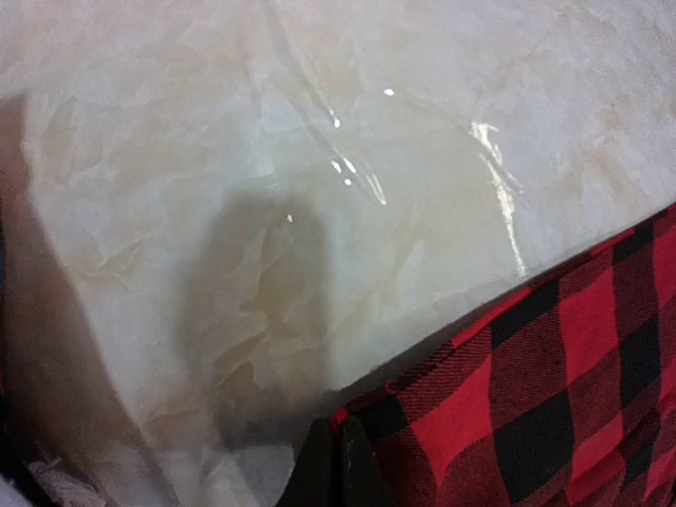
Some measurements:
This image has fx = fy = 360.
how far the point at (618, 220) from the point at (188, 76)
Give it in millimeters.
190 millimeters
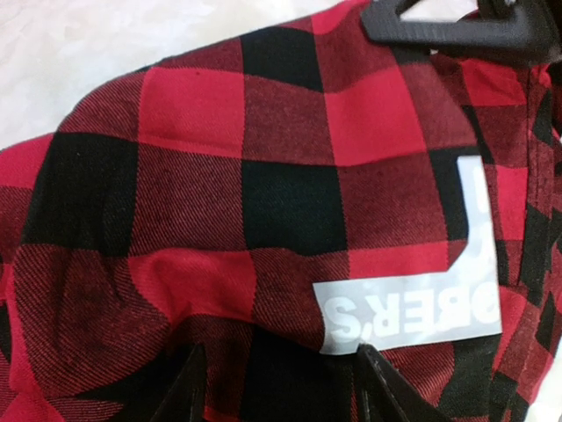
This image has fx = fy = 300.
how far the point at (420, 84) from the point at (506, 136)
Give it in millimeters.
69 millimeters
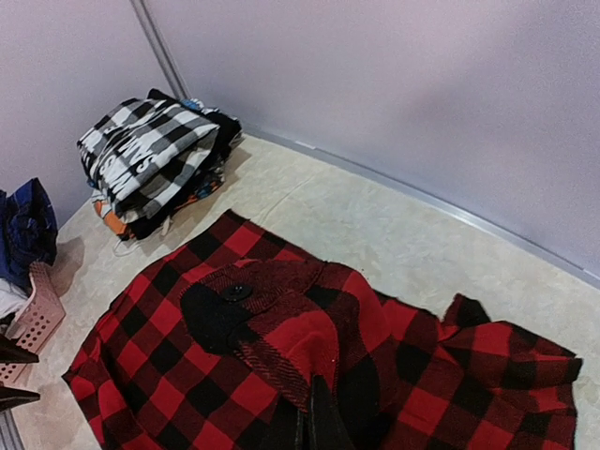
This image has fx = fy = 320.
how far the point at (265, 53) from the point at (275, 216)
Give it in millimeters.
260 millimeters
